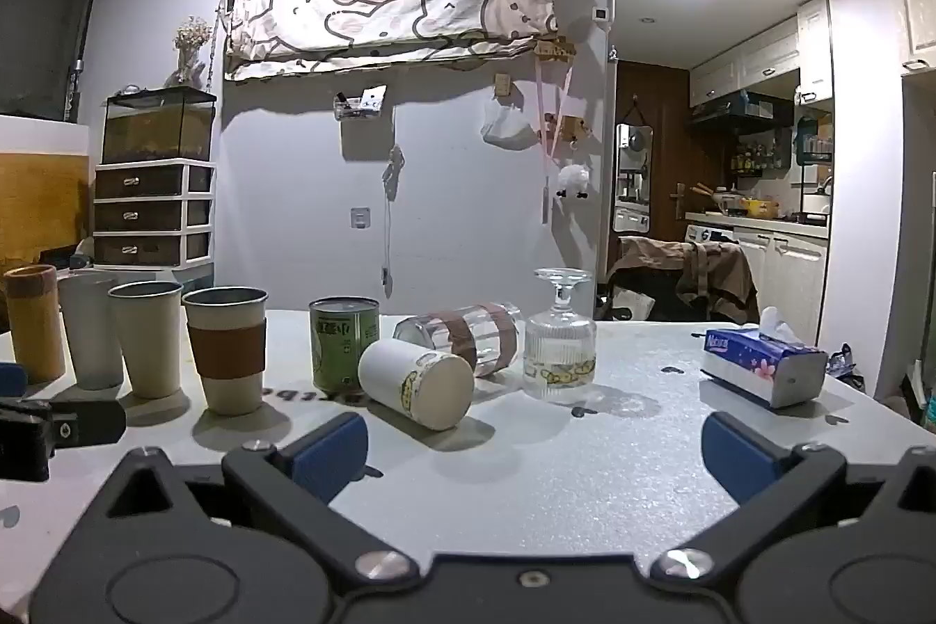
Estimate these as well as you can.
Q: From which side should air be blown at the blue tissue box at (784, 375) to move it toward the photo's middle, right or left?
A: right
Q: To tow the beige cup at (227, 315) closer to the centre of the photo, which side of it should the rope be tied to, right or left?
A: right
